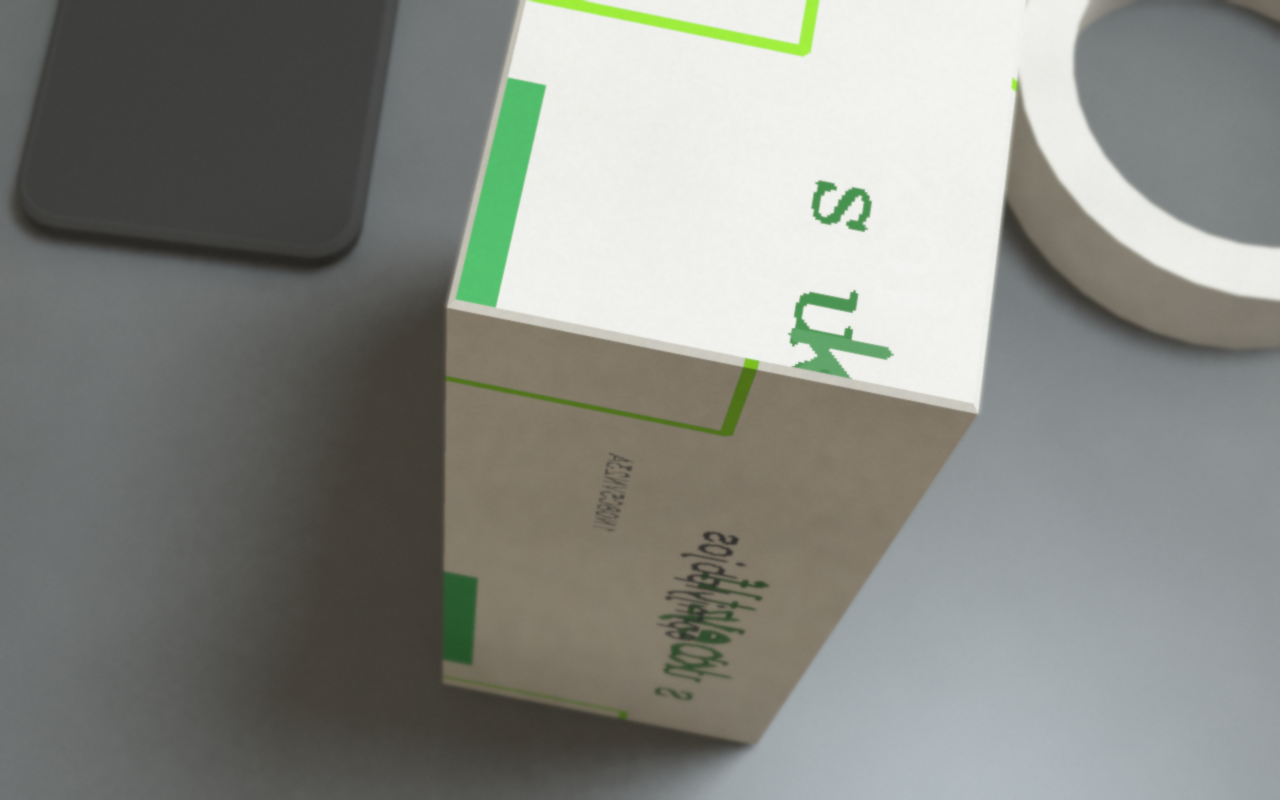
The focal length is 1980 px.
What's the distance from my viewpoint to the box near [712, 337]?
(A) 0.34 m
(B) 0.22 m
(B)
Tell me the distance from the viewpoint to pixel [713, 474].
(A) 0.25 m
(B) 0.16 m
(A)
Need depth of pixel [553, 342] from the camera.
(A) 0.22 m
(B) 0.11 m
(A)
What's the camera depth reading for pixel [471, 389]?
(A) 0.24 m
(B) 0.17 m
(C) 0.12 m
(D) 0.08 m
(A)
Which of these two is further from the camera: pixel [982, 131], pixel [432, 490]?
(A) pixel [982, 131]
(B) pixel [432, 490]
(B)
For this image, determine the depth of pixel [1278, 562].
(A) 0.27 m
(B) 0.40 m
(B)
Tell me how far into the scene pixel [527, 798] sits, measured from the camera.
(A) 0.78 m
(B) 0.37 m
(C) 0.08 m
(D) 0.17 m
(B)
